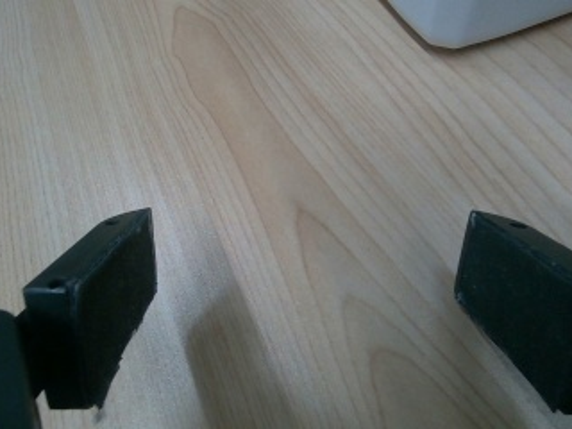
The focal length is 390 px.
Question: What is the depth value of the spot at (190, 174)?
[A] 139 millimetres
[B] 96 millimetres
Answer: A

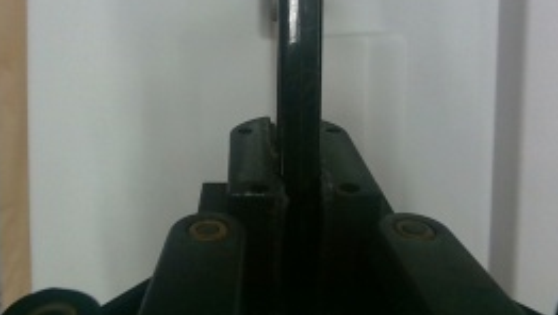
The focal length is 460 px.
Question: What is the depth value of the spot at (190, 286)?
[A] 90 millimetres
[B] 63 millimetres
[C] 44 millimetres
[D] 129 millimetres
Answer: B

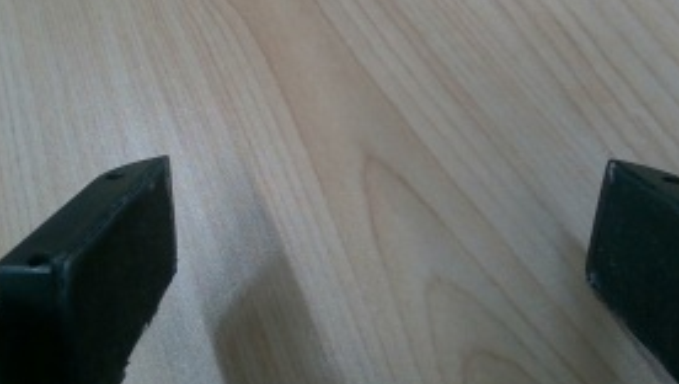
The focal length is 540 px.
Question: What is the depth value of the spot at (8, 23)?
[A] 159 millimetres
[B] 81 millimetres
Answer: A

